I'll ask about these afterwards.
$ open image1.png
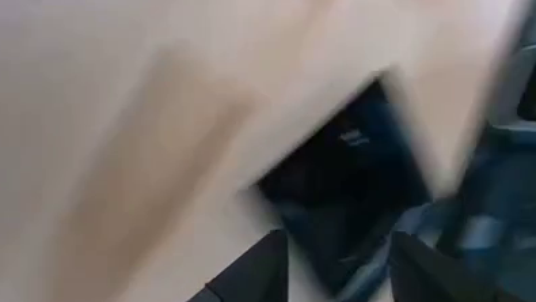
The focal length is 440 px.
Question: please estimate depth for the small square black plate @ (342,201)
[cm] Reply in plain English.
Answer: I'd estimate 15 centimeters.

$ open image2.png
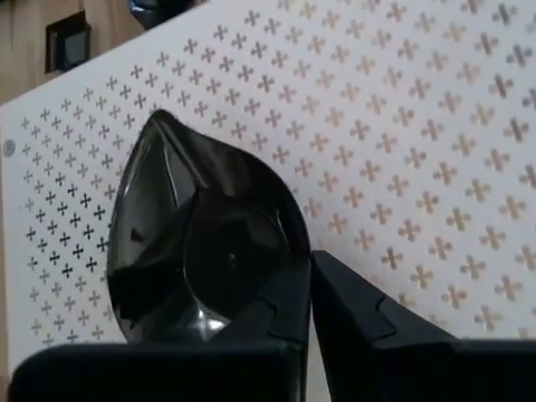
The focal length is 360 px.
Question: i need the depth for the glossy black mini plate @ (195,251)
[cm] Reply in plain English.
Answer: 13 centimeters, roughly.

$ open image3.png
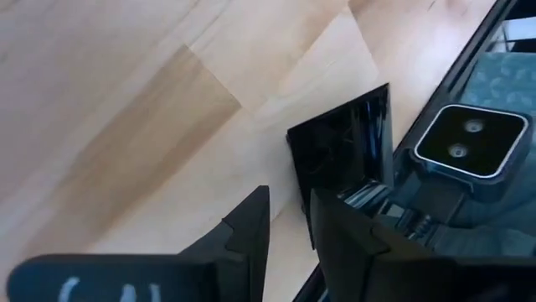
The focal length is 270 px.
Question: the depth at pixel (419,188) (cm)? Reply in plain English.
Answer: It's 16 centimeters away.

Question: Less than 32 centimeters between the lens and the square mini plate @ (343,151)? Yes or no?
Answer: Yes

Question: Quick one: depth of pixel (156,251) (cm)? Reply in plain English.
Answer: Roughly 10 centimeters.

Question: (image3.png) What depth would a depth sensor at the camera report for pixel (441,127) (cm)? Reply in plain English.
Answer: Roughly 16 centimeters.

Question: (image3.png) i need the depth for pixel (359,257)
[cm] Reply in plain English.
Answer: 6 centimeters, roughly.

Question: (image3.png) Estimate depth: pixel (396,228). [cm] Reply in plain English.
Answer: Pixel (396,228) sits about 16 centimeters away.

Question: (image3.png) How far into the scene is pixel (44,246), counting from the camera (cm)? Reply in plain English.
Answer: Roughly 8 centimeters.

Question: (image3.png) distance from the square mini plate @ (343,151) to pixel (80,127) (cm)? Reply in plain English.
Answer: It comes to 11 centimeters.

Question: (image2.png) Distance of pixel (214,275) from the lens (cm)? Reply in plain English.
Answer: It's about 13 centimeters away.

